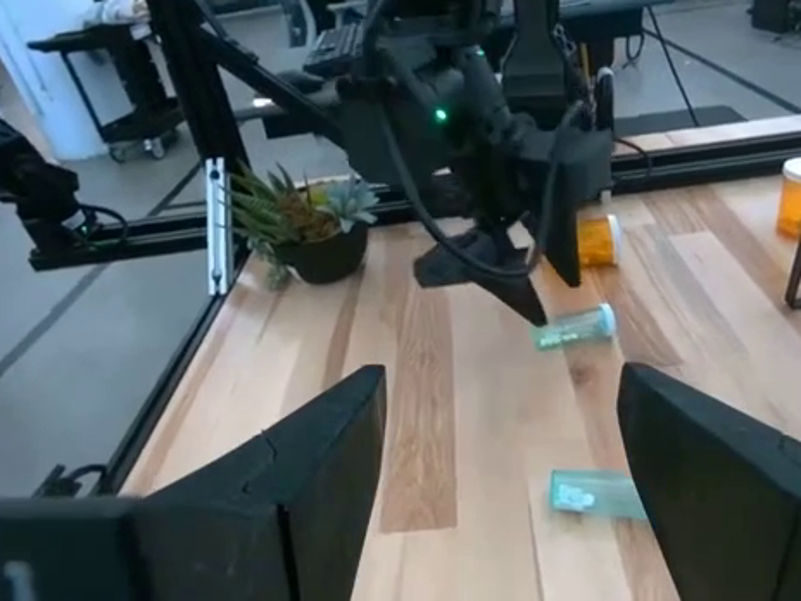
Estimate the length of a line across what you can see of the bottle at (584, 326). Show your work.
Real size ≈ 6.3 cm
Edges: (535, 343), (612, 318)
Apparent size = sqrt((612 - 535)^2 + (343 - 318)^2) = 81 px
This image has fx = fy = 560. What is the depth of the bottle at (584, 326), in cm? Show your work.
Depth = focal length * real size / apparent size = 560 * 6.3 / 81 = 43.6 cm
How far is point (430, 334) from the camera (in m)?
0.481
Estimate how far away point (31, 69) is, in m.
3.439
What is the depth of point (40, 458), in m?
1.568
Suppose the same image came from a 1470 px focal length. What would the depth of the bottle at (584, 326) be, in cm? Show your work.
Depth = focal length * real size / apparent size = 1470 * 6.3 / 81 = 114.3 cm
